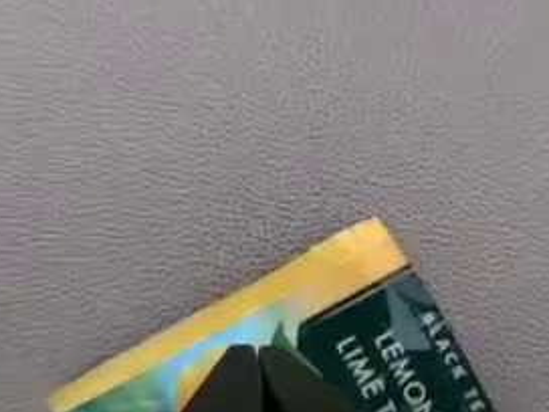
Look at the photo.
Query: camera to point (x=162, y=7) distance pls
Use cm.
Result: I'd say 13.5 centimeters.
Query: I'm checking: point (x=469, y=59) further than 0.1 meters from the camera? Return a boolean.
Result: True
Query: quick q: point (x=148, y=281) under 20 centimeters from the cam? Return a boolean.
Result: True
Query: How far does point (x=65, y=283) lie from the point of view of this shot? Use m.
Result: 0.130 meters or so.
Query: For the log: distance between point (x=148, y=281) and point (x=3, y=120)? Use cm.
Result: 4.6 centimeters or so.
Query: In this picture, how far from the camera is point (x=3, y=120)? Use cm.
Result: Roughly 13.3 centimeters.
